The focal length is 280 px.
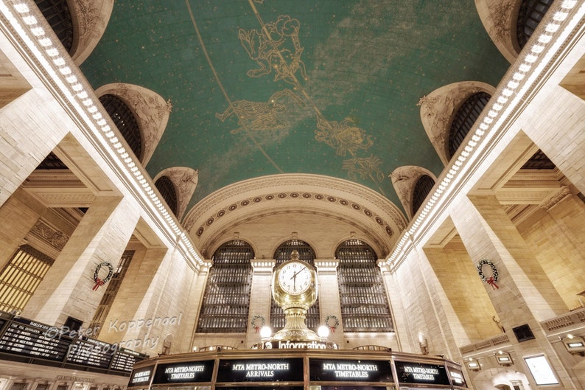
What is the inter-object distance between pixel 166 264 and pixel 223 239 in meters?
5.53

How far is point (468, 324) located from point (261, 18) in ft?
45.7

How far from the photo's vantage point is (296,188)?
17984mm

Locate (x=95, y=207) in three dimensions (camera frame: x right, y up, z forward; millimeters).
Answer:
(-7029, -447, 9852)

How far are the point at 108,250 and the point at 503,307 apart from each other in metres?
12.2

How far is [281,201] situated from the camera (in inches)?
746

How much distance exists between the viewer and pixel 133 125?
1098 centimetres

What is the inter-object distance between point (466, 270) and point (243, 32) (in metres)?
14.0

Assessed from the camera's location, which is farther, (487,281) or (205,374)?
(487,281)

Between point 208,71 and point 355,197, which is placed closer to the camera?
point 208,71

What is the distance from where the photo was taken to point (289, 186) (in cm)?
1775

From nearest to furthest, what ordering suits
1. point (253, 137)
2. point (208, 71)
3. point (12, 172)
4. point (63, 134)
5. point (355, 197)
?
point (12, 172) → point (63, 134) → point (208, 71) → point (253, 137) → point (355, 197)

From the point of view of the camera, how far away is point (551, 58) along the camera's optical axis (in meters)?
6.60

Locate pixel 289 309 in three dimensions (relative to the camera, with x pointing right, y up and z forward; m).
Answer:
(-0.05, -1.67, 4.04)

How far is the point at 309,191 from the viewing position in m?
18.2

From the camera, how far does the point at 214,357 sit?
245 centimetres

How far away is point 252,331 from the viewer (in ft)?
47.2

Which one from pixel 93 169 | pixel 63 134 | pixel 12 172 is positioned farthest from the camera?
pixel 93 169

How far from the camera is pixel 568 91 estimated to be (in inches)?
253

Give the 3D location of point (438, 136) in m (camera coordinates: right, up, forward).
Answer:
(6.03, 2.43, 11.39)

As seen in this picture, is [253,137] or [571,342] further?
[253,137]

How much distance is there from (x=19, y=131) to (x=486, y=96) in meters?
13.6

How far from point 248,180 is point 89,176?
8.53m
